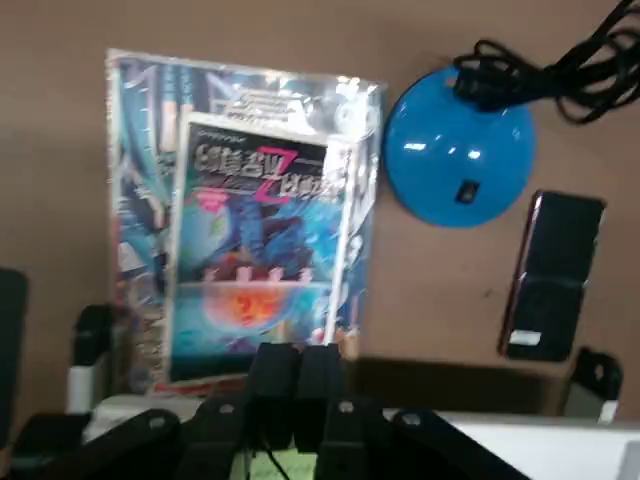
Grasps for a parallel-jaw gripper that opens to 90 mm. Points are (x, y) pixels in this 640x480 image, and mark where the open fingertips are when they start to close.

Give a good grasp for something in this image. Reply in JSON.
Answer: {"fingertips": [[429, 195], [484, 192]]}

